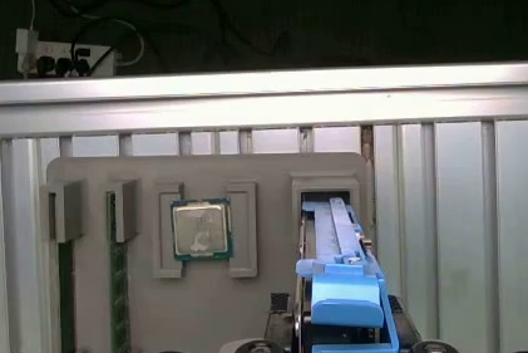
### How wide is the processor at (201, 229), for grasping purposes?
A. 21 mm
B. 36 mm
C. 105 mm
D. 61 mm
B

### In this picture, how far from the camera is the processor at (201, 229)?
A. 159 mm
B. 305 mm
B

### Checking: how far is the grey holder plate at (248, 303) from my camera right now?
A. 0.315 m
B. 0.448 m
A

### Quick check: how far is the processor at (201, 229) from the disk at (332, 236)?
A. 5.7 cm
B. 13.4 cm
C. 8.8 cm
B

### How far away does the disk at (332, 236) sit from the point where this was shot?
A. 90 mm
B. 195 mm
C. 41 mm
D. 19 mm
B

